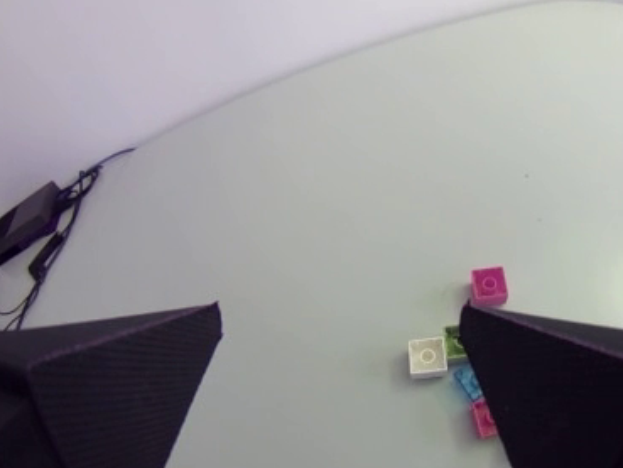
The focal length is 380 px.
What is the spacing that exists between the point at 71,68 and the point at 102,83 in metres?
0.076

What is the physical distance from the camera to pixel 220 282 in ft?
1.501

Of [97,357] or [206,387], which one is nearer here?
[97,357]

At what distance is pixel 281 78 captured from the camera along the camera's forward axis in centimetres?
73.9

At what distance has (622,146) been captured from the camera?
1.251 ft

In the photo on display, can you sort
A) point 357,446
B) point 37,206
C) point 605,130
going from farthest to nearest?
1. point 37,206
2. point 605,130
3. point 357,446

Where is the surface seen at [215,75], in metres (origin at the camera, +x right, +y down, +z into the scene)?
(-0.196, -0.313, 0.703)

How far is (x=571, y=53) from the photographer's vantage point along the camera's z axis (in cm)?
53.2

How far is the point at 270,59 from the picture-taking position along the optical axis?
710mm

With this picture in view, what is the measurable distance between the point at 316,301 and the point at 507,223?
22.4cm

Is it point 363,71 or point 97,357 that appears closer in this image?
point 97,357

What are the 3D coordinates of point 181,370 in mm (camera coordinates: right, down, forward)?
(-33, 35, 90)

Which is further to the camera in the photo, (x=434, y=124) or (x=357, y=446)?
(x=434, y=124)

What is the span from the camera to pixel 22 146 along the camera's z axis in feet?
2.206

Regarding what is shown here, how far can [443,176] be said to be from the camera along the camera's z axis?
45.0 cm

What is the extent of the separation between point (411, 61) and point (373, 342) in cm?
52.5

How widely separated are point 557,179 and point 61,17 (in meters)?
0.849

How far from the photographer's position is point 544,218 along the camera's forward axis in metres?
0.367

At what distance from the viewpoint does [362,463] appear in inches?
11.24

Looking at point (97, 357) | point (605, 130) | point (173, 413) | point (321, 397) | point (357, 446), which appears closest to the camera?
point (97, 357)

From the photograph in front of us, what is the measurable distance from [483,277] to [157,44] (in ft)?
2.204

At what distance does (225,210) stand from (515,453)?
50.5cm

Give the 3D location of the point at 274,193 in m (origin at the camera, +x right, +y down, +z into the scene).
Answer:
(-0.051, -0.055, 0.526)
